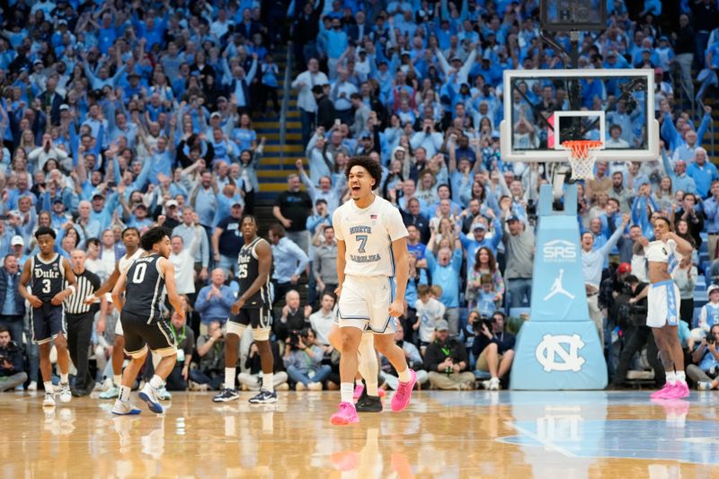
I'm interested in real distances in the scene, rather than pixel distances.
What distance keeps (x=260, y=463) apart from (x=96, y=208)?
1133cm

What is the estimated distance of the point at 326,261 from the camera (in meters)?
17.3

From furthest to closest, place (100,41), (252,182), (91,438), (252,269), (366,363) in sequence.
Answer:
(100,41), (252,182), (252,269), (366,363), (91,438)

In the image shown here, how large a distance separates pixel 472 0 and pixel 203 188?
934 centimetres

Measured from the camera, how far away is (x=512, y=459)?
24.7 feet

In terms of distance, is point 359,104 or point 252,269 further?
point 359,104

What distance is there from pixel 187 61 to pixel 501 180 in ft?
27.5

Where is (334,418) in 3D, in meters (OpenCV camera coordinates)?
(-0.22, 1.58, 9.61)

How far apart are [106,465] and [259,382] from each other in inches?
330

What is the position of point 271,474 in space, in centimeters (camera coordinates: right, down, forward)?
(-56, 151, 695)

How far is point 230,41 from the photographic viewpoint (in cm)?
2319

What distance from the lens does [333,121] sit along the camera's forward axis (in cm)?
2106

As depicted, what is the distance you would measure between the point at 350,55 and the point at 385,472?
635 inches

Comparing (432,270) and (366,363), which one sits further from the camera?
(432,270)

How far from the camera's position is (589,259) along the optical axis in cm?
1684

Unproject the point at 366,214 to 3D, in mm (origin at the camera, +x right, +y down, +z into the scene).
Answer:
(61, -226, 9766)

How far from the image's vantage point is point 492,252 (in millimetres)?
16562

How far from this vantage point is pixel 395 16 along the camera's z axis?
23922 millimetres

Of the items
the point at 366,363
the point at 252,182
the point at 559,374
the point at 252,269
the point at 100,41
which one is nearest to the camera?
the point at 366,363

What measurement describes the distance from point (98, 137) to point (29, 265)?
738 centimetres

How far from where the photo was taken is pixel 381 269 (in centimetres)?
978

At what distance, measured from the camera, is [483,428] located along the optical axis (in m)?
9.70

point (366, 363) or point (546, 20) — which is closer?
point (366, 363)
